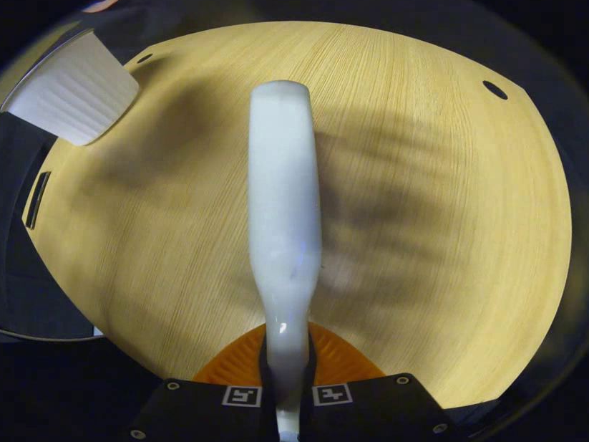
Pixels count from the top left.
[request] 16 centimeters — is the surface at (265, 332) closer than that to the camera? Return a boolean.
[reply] true
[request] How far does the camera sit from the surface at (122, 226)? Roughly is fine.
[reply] ~21 centimeters
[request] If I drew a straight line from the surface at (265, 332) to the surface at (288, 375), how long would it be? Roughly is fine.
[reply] ~4 centimeters
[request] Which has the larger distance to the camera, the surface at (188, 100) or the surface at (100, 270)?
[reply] the surface at (188, 100)
